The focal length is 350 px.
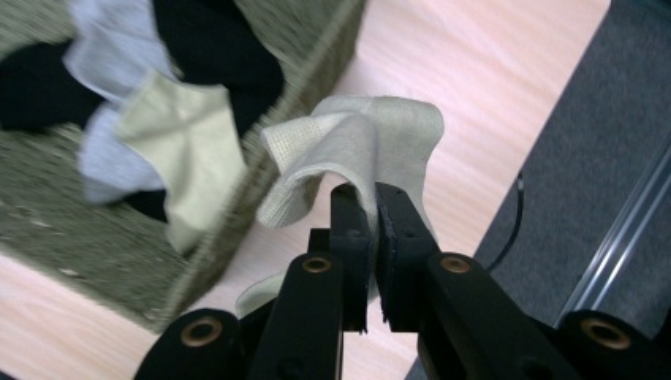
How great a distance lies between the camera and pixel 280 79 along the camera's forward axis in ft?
1.01

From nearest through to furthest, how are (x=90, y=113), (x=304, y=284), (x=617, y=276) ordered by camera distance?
(x=304, y=284) < (x=90, y=113) < (x=617, y=276)

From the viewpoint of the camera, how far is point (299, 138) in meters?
0.15

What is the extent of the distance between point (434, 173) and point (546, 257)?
0.84m

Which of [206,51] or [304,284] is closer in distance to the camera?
[304,284]

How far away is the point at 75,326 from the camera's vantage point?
1.040 feet

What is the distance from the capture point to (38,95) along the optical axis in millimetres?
295

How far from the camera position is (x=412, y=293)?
8.2 centimetres

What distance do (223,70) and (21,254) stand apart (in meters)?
0.19

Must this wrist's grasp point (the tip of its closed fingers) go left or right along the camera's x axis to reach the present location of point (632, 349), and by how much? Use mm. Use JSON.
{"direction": "right", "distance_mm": 38}

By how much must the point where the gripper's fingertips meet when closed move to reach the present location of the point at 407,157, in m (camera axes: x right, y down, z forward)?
(0.029, -0.023, 0.065)

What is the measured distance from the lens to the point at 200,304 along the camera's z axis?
0.32 m

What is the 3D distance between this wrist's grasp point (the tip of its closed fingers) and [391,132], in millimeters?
72

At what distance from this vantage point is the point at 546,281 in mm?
964

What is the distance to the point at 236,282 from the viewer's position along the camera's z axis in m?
0.32

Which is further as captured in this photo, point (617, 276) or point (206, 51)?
point (617, 276)

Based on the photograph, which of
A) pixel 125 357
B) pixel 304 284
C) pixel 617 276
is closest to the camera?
pixel 304 284

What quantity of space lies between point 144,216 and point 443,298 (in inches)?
12.30

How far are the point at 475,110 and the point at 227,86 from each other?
228 millimetres

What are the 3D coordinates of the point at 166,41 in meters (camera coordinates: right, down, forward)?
(-0.150, -0.132, 0.305)

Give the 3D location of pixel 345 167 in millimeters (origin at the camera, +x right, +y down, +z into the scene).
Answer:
(3, -7, 106)

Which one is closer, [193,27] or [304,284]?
[304,284]

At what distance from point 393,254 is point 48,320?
0.38 m

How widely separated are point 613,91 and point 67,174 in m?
1.23

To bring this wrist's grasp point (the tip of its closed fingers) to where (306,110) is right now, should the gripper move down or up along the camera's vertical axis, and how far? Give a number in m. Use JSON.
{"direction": "up", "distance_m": 0.064}

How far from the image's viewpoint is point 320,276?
7.1 cm

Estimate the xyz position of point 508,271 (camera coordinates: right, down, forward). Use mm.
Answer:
(489, 230, 963)
